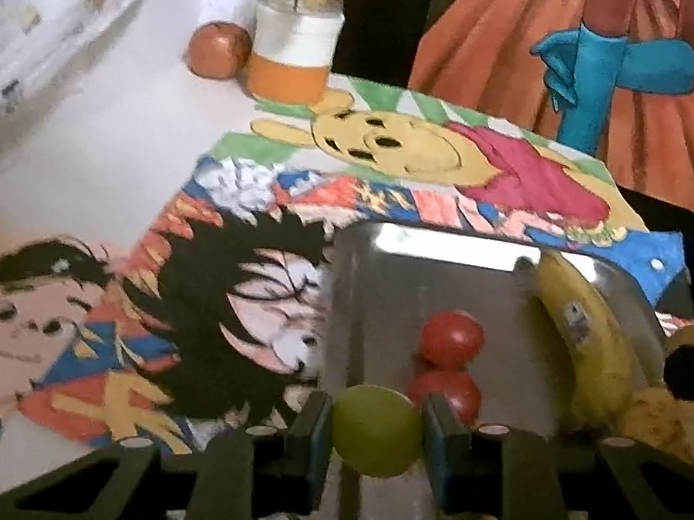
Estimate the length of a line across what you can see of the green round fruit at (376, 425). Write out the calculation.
Physical size: about 2.4 cm
Opposite edges: (374, 476), (379, 386)
Size in pixels = sqrt((379 - 374)^2 + (476 - 386)^2) = 90 px
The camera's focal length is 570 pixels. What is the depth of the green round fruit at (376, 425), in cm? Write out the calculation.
Distance from the camera = focal length * physical size / size in pixels = 570 * 2.4 / 90 = 15.2 cm
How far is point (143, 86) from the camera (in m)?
0.493
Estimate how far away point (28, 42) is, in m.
0.293
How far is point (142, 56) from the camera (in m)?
0.486
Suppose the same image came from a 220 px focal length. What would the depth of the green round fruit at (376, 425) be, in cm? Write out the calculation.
Distance from the camera = focal length * physical size / size in pixels = 220 * 2.4 / 90 = 5.9 cm
